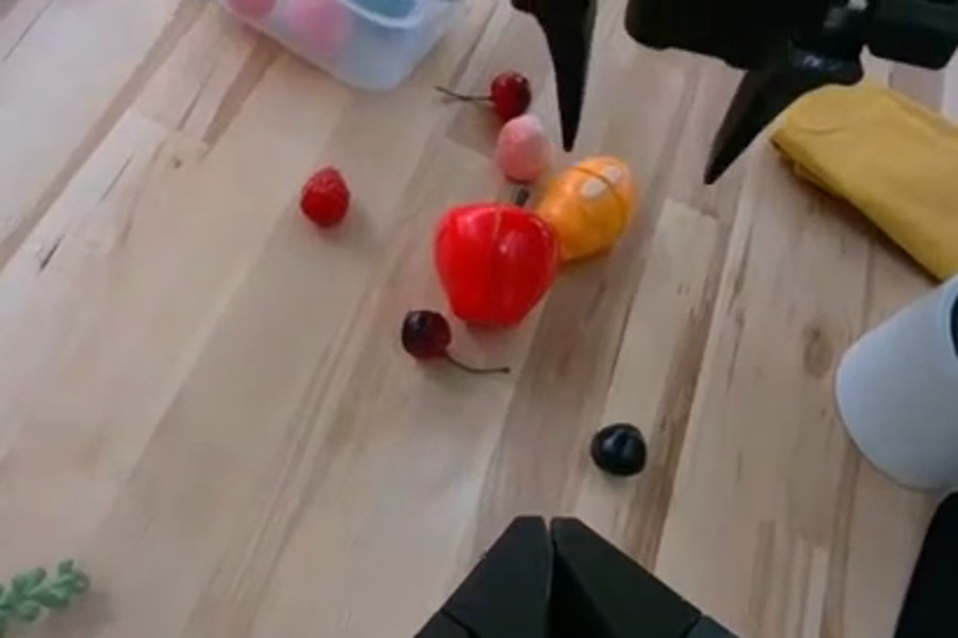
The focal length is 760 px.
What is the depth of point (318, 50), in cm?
38.2
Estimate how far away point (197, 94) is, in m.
0.37
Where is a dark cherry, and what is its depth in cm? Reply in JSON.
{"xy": [428, 333], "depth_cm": 33.9}
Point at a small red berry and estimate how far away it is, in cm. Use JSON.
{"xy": [325, 197], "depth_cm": 35.0}
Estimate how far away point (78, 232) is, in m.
0.33
